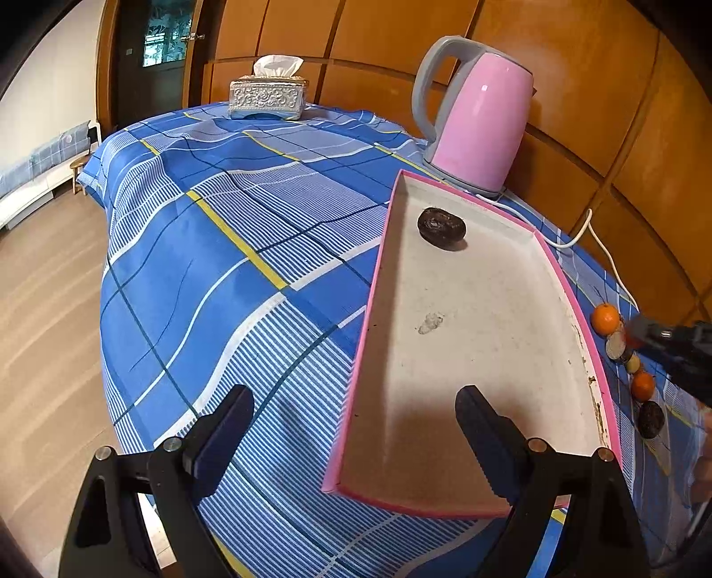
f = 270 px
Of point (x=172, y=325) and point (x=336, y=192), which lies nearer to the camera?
Between point (x=172, y=325) and point (x=336, y=192), the one closer to the camera is point (x=172, y=325).

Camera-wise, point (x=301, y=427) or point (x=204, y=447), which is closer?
In this photo, of point (x=301, y=427) and point (x=204, y=447), the one closer to the camera is point (x=204, y=447).

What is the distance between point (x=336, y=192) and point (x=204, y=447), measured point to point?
The distance of point (x=336, y=192) from point (x=204, y=447) is about 26.5 centimetres.

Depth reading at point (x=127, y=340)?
In this image, the depth of point (x=127, y=340) is roughly 16.7 centimetres.

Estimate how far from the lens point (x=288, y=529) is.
From the lens, point (x=288, y=529) is about 11.5 centimetres away.

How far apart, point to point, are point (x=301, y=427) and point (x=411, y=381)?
Point (x=301, y=427) and point (x=411, y=381) sit about 6.4 centimetres from each other.

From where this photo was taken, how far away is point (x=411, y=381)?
From the lens, point (x=411, y=381) is about 14.1 centimetres away.

